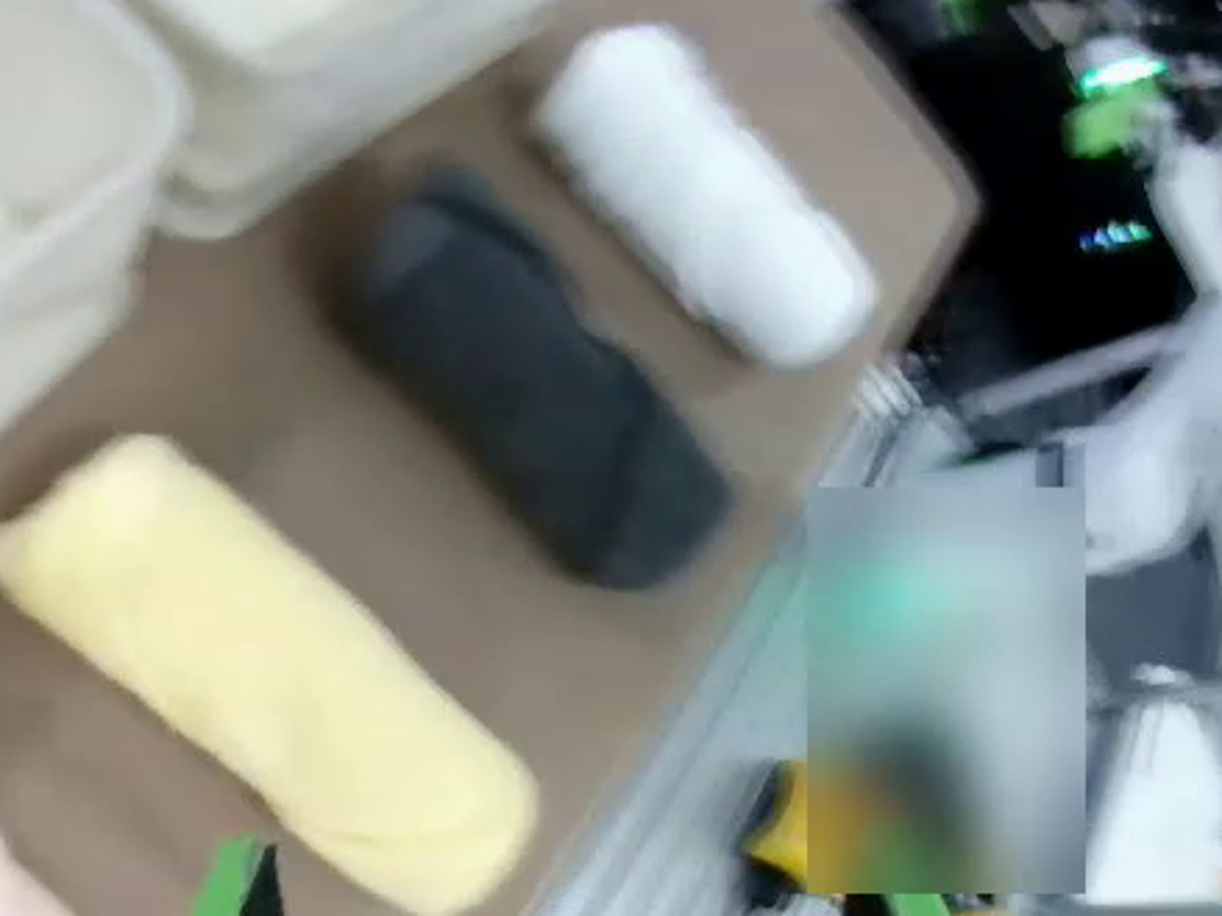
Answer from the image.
- object width the yellow towel at (140, 561) (inches): 2.9
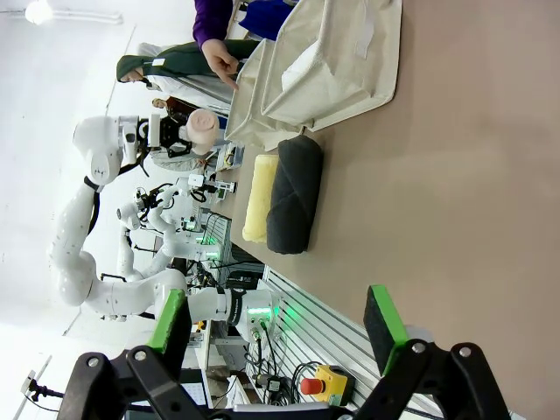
- object width the dark grey towel at (296, 184) (inches): 3.3
